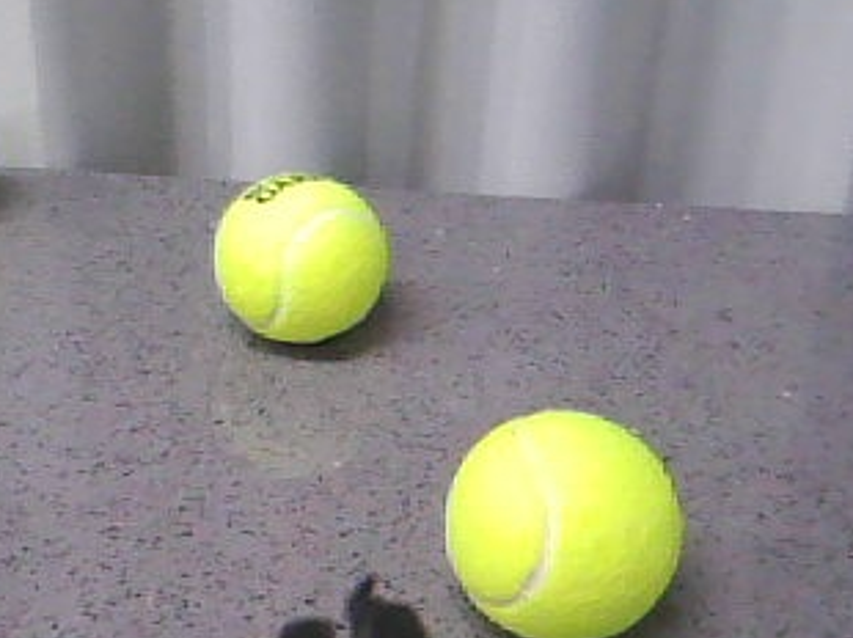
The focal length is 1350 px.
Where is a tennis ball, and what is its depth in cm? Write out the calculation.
Position in the image: (565, 518)
Edges: (447, 528), (683, 528)
Size in pixels = 683 - 447 = 236 px
Physical size ≈ 6.6 cm
Distance from the camera = focal length * physical size / size in pixels = 1350 * 6.6 / 236 = 37.8 cm
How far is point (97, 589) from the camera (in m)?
0.413
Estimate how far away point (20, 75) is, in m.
0.657
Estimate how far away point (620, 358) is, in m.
0.538
